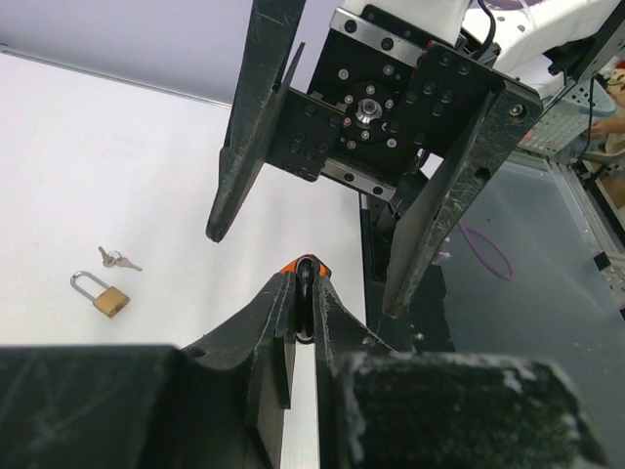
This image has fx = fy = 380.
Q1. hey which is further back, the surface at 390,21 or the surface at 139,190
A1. The surface at 139,190

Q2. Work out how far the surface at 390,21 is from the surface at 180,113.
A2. Around 23.0 inches

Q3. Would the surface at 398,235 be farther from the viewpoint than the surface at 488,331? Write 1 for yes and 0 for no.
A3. 0

